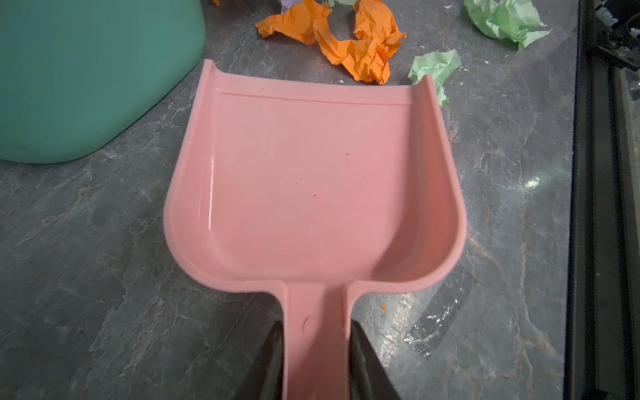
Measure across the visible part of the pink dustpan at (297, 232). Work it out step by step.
True size ≈ 12.6 cm
Opposite edges: (164, 223), (463, 245)
Size in the image = √((463 - 164)² + (245 - 223)²) = 300 px
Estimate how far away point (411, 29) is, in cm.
27.6
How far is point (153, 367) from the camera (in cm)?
12.0
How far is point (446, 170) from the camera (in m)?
0.12
